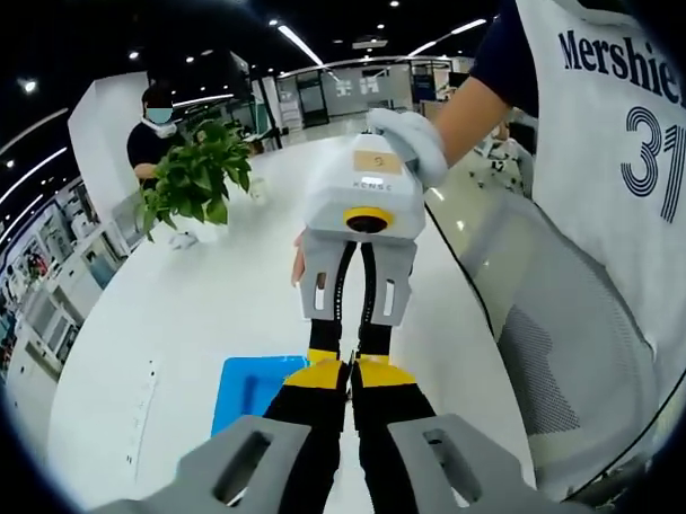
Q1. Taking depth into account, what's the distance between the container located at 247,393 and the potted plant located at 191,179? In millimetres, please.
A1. 479mm

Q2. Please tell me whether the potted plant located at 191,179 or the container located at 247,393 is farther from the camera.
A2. the potted plant

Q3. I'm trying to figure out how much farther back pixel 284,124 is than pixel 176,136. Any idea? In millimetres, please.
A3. 4675mm

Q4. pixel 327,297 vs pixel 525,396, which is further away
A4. pixel 525,396

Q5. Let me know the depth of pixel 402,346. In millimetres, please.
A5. 311mm

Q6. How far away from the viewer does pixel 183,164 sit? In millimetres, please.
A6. 488mm

